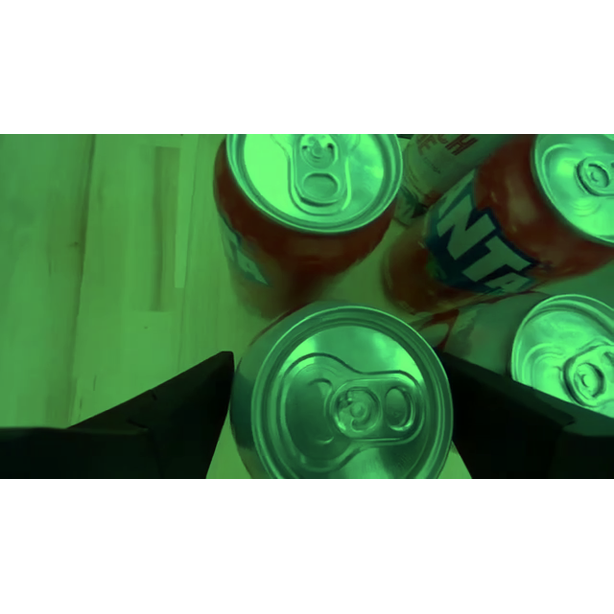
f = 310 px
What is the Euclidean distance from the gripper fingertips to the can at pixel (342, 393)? 1.2 inches
